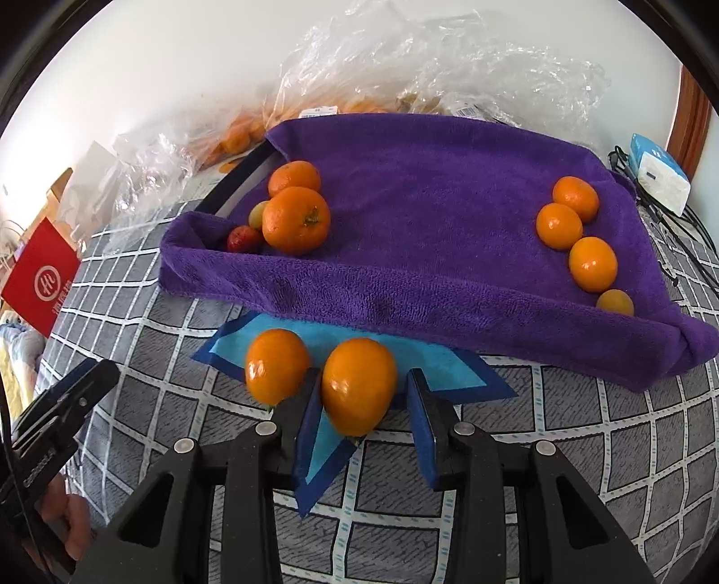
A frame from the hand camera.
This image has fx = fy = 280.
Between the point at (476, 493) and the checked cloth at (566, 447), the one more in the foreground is the point at (476, 493).
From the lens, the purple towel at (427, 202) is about 18.4 centimetres away.
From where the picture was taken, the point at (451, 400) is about 11.7 centimetres away.
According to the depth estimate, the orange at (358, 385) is 10.1 centimetres from the camera.
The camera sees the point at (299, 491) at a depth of 10.1 centimetres.
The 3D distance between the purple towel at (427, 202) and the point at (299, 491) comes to 19.2 centimetres.
